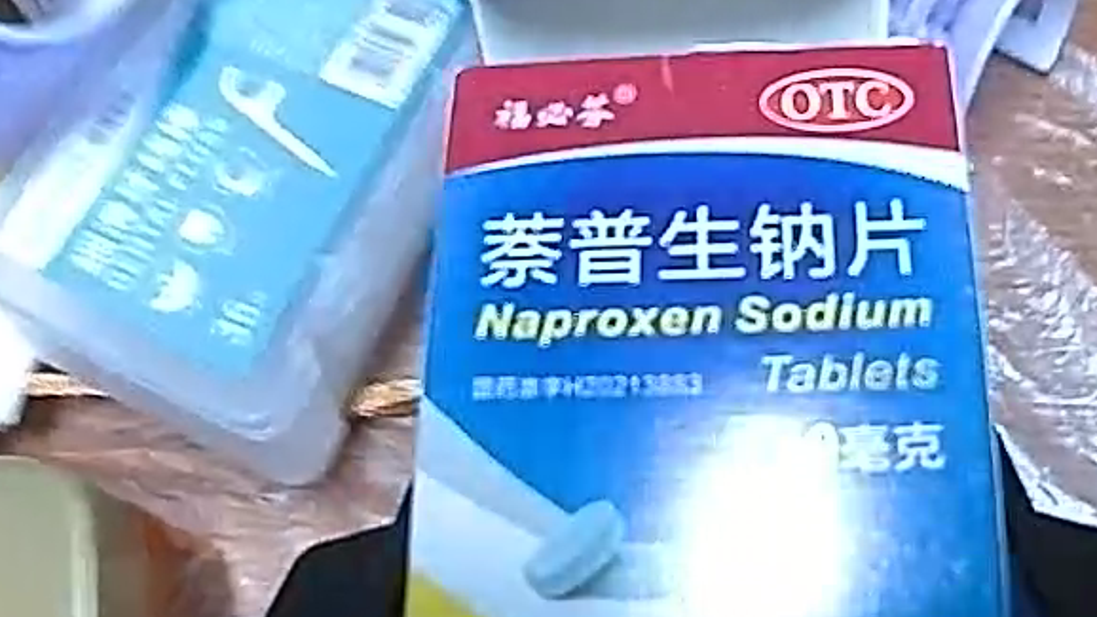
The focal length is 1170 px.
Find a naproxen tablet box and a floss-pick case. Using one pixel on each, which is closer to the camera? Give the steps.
Naproxen tablet box: pixel (712, 462), depth ≈ 8.9 cm
Floss-pick case: pixel (209, 249), depth ≈ 13.9 cm
Compare the depths: 8.9 < 13.9
Closer: naproxen tablet box
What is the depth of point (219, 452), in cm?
15.8
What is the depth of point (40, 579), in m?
0.115
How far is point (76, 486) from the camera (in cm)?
12.3
